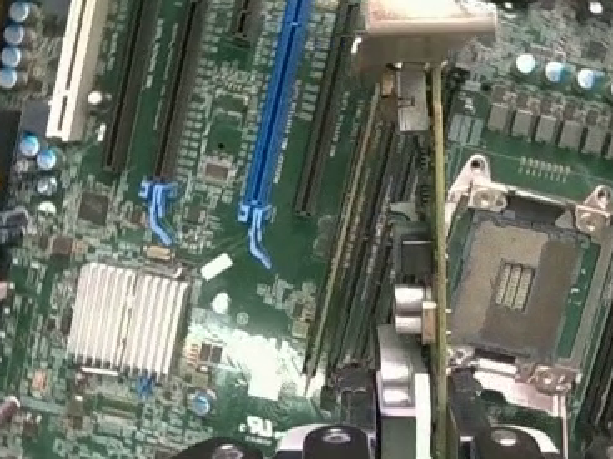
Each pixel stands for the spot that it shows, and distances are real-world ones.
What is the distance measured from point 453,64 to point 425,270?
137 millimetres

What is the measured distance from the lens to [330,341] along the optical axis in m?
0.28

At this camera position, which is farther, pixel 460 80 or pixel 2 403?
pixel 2 403

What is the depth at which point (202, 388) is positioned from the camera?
0.966ft

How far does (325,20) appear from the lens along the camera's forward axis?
266 millimetres

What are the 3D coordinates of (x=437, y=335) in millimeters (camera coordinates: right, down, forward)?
(29, 23, 144)

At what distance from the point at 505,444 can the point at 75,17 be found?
22.8 cm

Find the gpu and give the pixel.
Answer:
(438,200)

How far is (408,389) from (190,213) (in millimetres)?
166

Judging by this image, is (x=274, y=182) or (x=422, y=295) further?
(x=274, y=182)

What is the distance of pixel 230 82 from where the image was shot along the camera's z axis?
27.3 centimetres

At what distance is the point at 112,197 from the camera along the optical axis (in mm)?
284

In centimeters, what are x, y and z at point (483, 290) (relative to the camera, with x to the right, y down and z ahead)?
(7.6, 2.6, 27.8)

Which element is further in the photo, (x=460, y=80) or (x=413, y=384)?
(x=460, y=80)

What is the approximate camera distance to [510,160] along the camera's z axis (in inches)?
10.64

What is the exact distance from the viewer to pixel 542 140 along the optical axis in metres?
0.27

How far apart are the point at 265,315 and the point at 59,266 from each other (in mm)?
90

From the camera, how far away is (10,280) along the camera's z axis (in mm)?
293
